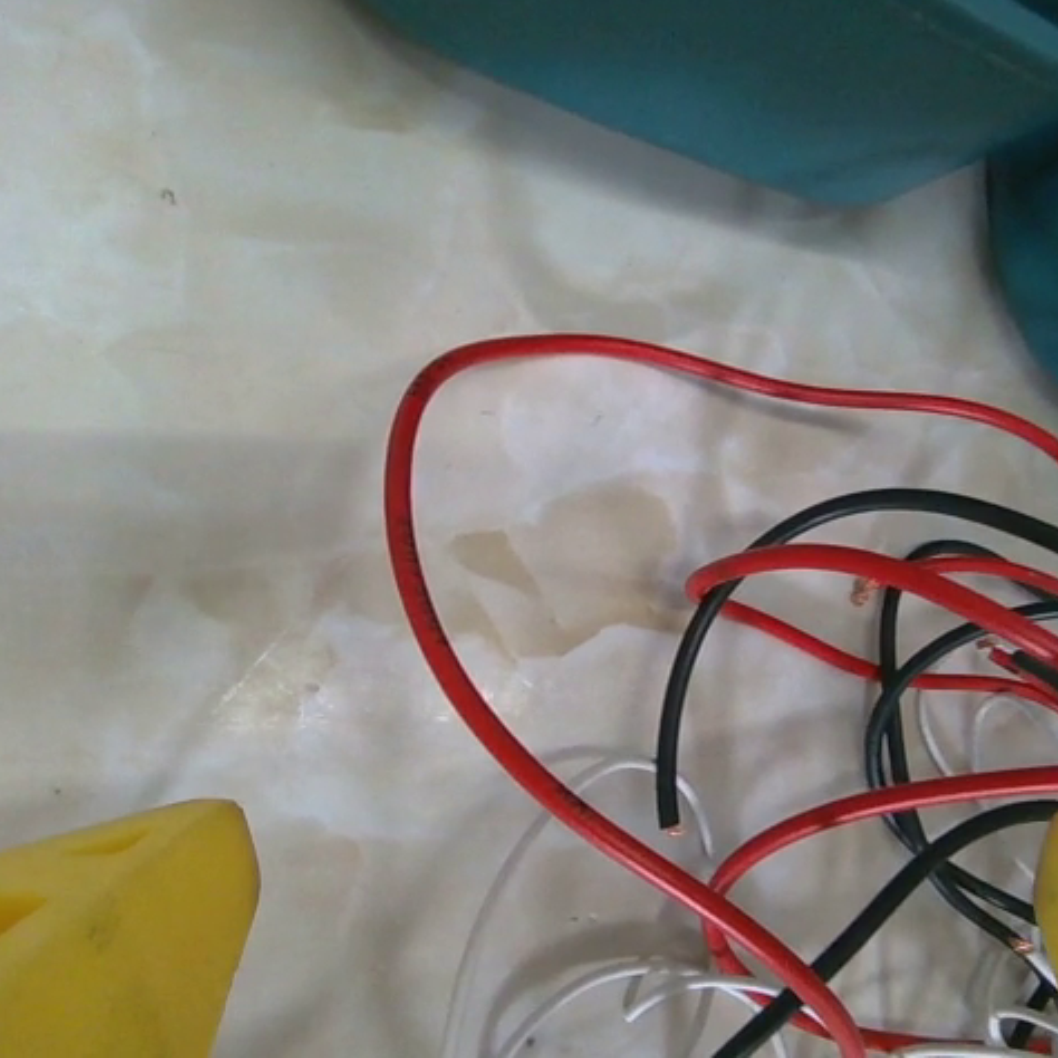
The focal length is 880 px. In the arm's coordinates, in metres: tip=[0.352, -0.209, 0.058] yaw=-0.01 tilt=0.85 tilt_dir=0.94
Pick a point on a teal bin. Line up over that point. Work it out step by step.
Teal bin: pixel (815, 92)
Spot straight below the gripper: (486, 810)
Error right in the picture ≈ 0.029 m
Error up in the picture ≈ 0.104 m
Picture right, in the arm's axes = (cos(yaw), sin(yaw)) = (cos(-0.01), sin(-0.01)) = (1.000, -0.010)
Picture up, in the arm's axes = (-sin(yaw), cos(yaw)) = (0.010, 1.000)
Move = error right × picture right + error up × picture up = 0.029 × (1.000, -0.010) + 0.104 × (0.010, 1.000) = (0.030, 0.104) m
New position = tip + move = (0.352, -0.209) + (0.030, 0.104) = (0.382, -0.105) m
Distance to move = √(0.030² + 0.104²) = 0.108 m
Lined up before the move (within 0.02 m)? 0.108 ≥ 0.02, so no
